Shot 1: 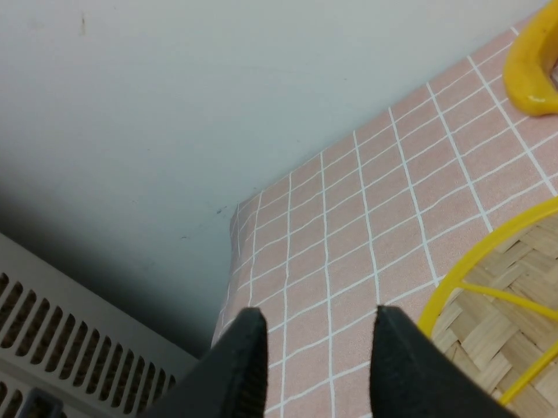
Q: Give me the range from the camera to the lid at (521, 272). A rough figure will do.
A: Seen from the camera, the lid at (521, 272) lies at a depth of 299 millimetres.
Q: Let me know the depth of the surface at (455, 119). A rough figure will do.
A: The photo places the surface at (455, 119) at a depth of 459 millimetres.
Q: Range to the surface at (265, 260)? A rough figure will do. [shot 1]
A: Relative to the camera, the surface at (265, 260) sits at a depth of 521 millimetres.
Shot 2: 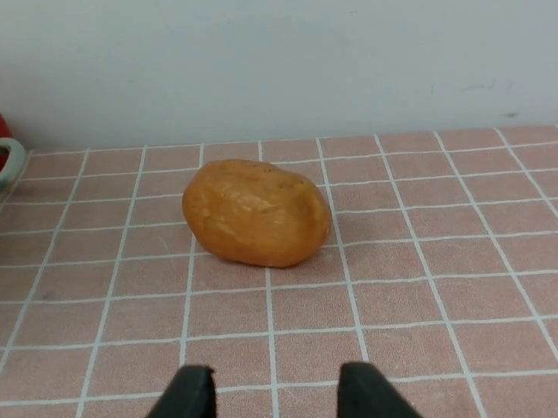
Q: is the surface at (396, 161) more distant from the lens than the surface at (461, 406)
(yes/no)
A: yes
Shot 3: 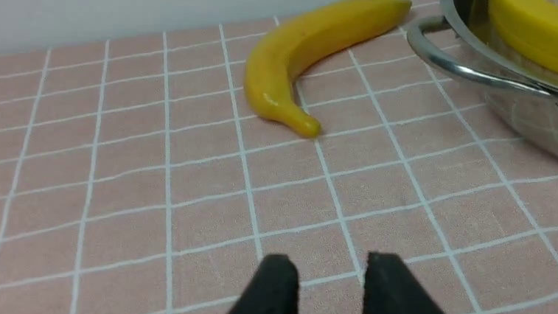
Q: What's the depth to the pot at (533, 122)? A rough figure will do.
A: The pot at (533, 122) has a depth from the camera of 342 millimetres.
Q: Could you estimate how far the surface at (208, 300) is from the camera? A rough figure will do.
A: From where the picture was taken, the surface at (208, 300) is about 322 millimetres away.
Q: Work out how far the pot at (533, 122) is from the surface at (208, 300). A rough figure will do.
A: In the real scene, the pot at (533, 122) and the surface at (208, 300) are separated by 189 millimetres, point to point.
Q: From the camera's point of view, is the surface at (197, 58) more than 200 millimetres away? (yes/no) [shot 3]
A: yes
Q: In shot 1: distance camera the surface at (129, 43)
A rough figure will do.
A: The surface at (129, 43) lies at roughly 537 millimetres from the camera.
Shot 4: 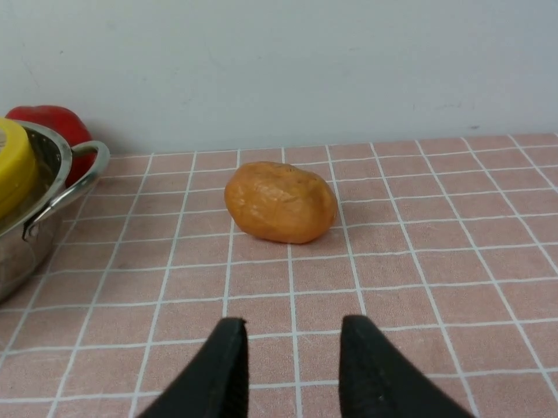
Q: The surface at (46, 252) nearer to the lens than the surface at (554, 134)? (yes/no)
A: yes
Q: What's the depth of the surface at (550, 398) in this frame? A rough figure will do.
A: The distance between the camera and the surface at (550, 398) comes out to 282 millimetres.
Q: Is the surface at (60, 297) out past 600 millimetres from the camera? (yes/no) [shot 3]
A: no
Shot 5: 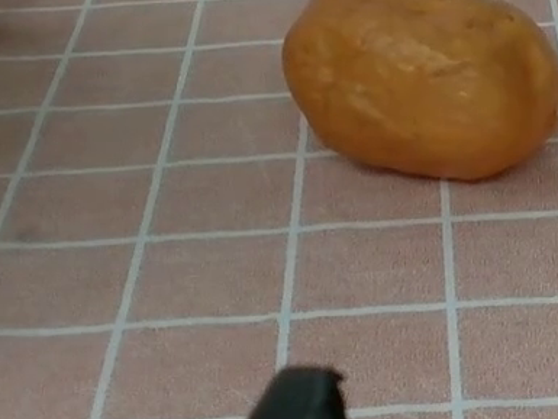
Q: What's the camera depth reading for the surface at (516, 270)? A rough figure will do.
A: Measured from the camera, the surface at (516, 270) is 383 millimetres away.
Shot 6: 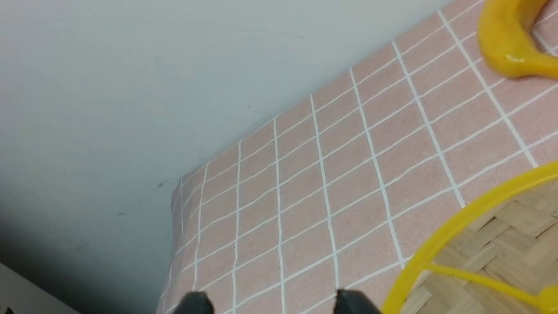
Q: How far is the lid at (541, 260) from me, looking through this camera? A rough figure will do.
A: The range from the camera to the lid at (541, 260) is 285 millimetres.
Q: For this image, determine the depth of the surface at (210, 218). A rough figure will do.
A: The surface at (210, 218) has a depth from the camera of 542 millimetres.
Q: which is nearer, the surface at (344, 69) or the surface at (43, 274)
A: Depth-wise, of the surface at (344, 69) and the surface at (43, 274), the nearer is the surface at (344, 69).
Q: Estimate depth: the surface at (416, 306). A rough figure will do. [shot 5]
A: The surface at (416, 306) sits 376 millimetres from the camera.
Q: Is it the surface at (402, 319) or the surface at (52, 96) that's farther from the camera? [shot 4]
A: Of the surface at (402, 319) and the surface at (52, 96), the more distant from the viewpoint is the surface at (52, 96).
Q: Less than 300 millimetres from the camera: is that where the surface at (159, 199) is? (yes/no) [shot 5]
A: no
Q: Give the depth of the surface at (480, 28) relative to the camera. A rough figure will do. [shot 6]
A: The surface at (480, 28) has a depth from the camera of 434 millimetres.
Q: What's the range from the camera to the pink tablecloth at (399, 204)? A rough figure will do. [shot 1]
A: The estimated depth of the pink tablecloth at (399, 204) from the camera is 434 millimetres.
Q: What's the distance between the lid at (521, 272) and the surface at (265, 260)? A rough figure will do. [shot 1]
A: The estimated distance from the surface at (265, 260) to the lid at (521, 272) is 271 millimetres.
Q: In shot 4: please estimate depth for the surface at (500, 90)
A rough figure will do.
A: The camera is separated from the surface at (500, 90) by 550 millimetres.
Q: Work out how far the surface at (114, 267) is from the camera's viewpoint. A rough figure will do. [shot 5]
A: The surface at (114, 267) sits 411 millimetres from the camera.
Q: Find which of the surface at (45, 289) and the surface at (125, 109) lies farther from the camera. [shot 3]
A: In terms of distance to the camera, between the surface at (45, 289) and the surface at (125, 109) the larger belongs to the surface at (125, 109).
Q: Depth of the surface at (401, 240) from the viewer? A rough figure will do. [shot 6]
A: The surface at (401, 240) sits 370 millimetres from the camera.
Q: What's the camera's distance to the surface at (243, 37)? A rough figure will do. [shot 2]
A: The estimated depth of the surface at (243, 37) from the camera is 540 millimetres.
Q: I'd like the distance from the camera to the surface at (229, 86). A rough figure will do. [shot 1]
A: Seen from the camera, the surface at (229, 86) lies at a depth of 561 millimetres.
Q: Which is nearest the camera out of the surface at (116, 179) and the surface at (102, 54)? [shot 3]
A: When the surface at (116, 179) and the surface at (102, 54) are compared by distance to the camera, the closer is the surface at (116, 179).
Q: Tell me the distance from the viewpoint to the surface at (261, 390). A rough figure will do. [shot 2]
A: The camera is separated from the surface at (261, 390) by 338 millimetres.
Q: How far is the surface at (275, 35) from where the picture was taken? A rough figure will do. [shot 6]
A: Measured from the camera, the surface at (275, 35) is 554 millimetres away.
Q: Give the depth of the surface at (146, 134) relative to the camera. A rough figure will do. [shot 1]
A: Measured from the camera, the surface at (146, 134) is 603 millimetres away.
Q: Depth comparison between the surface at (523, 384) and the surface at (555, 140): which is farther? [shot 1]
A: Given the surface at (523, 384) and the surface at (555, 140), the farther one from the lens is the surface at (555, 140).
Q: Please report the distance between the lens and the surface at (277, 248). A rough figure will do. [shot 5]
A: The surface at (277, 248) lies at roughly 408 millimetres from the camera.
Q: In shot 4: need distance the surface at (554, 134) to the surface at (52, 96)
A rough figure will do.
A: The distance from the surface at (554, 134) to the surface at (52, 96) is 531 millimetres.
